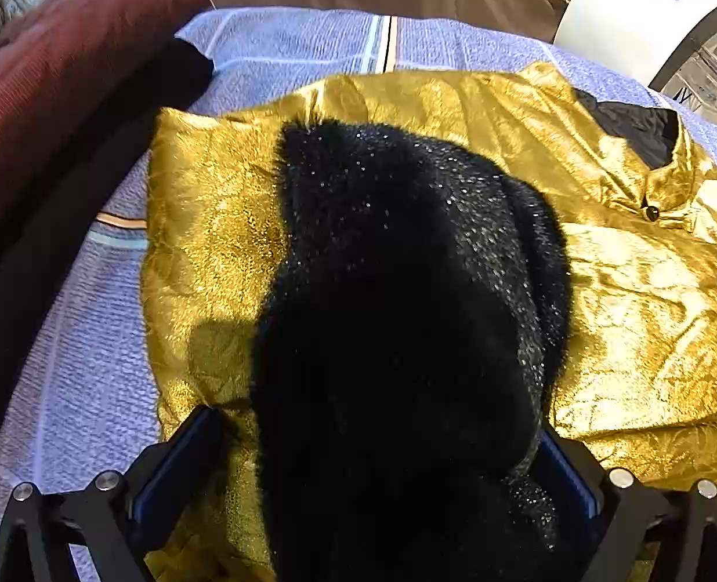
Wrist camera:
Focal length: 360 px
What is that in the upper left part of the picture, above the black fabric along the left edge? It's a piece of dark red, ribbed-looking fabric.
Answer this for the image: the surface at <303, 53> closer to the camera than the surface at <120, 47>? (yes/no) No.
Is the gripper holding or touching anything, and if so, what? A fuzzy black item with silvery sparkles
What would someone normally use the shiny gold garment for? It's normally worn as clothing on the upper body.
